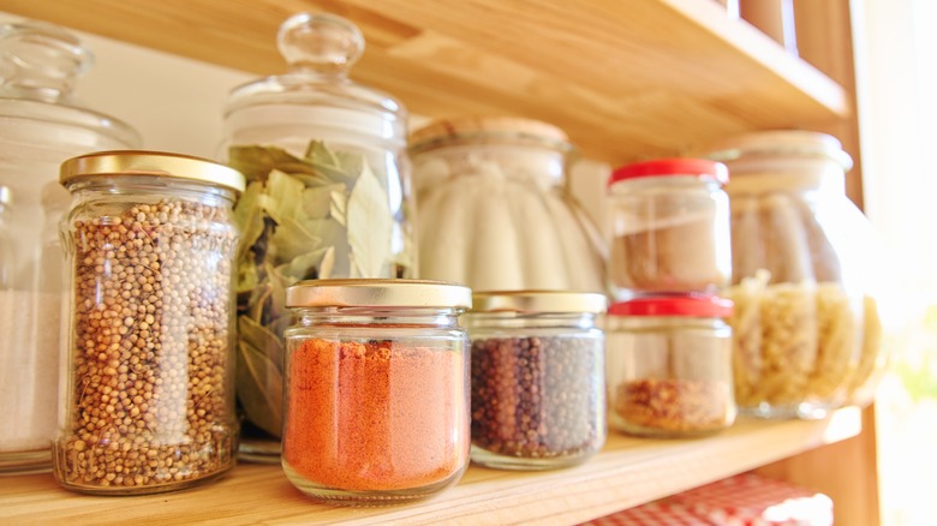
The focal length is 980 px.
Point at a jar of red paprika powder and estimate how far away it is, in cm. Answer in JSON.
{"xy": [376, 389], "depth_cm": 35.7}
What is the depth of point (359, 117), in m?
0.463
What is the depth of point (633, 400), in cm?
52.5
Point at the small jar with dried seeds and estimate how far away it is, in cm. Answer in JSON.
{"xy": [147, 322], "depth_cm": 36.3}
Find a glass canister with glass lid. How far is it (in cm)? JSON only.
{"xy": [310, 201], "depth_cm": 43.3}
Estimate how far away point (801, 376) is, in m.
0.572
